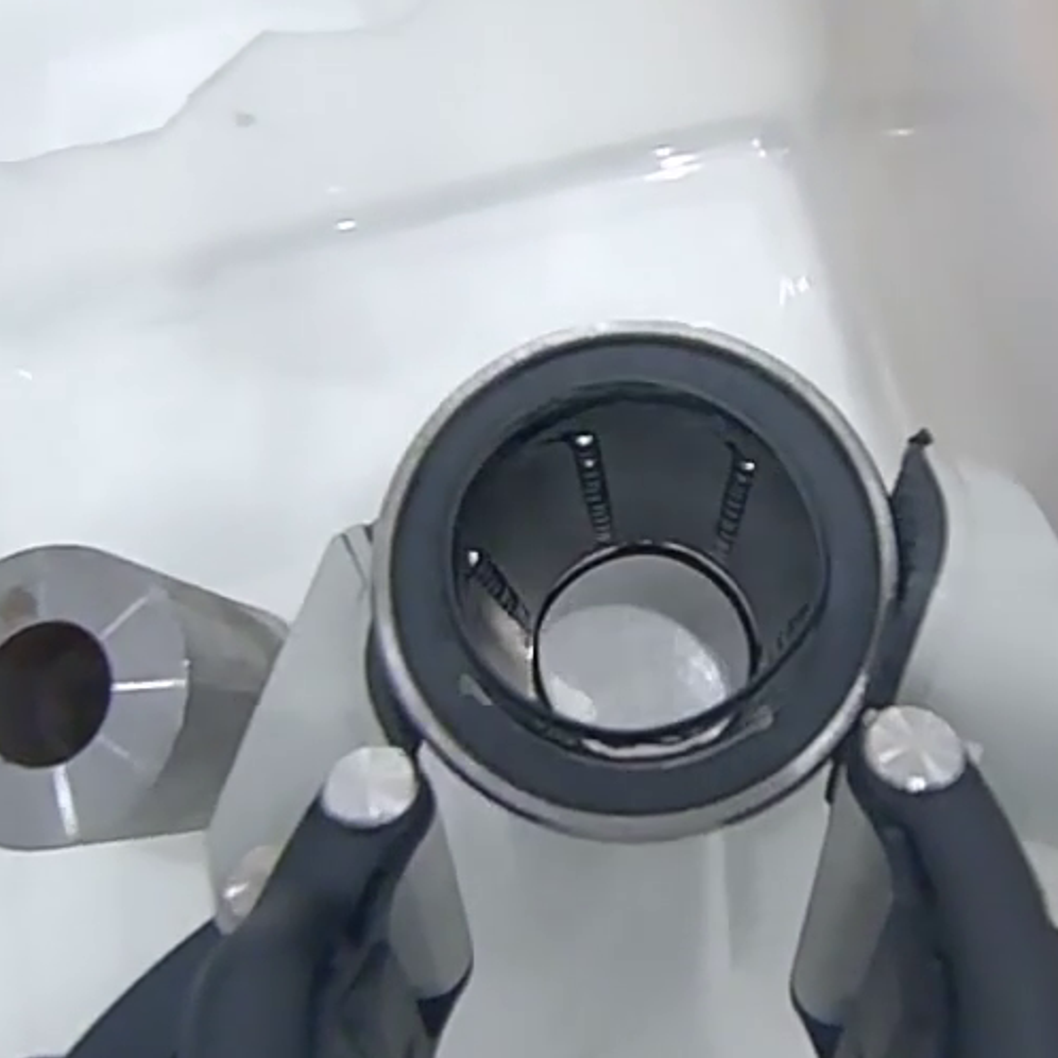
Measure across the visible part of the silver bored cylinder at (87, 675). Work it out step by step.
Actual size ≈ 3.7 cm
Edge pixels: (21, 849), (131, 561)
Size in the image = sqrt((131 - 21)^2 + (849 - 561)^2) = 308 px
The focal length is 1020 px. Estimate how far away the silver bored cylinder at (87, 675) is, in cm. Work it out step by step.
Depth = focal length * actual size / size in the image = 1020 * 3.7 / 308 = 12.3 cm
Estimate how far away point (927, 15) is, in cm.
12.8
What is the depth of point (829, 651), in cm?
10.2
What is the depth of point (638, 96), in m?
0.18
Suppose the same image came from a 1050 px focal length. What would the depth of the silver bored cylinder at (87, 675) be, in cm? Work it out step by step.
Depth = focal length * actual size / size in the image = 1050 * 3.7 / 308 = 12.6 cm
